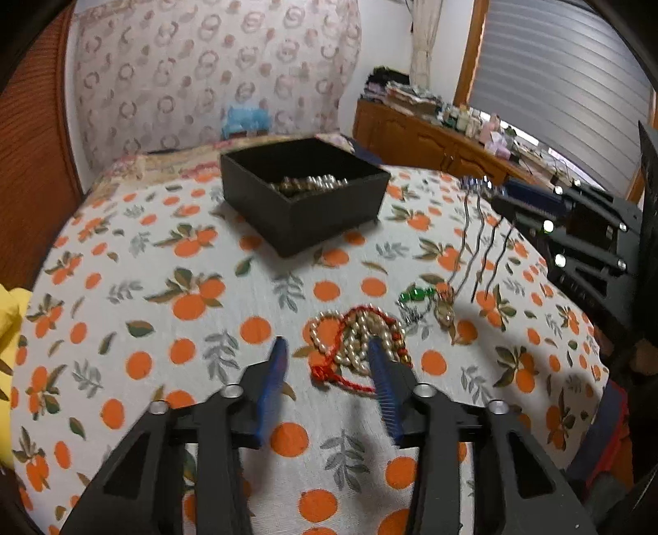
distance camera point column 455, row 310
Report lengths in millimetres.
Maybe 199mm.
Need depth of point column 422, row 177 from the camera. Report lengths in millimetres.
397mm, roughly.
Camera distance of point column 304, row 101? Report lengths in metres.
Its depth is about 1.688m.
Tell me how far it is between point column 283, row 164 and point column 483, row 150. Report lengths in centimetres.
Looks like 135.9cm.
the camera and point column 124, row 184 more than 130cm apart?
no
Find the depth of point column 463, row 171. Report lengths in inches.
About 48.0in from the camera.
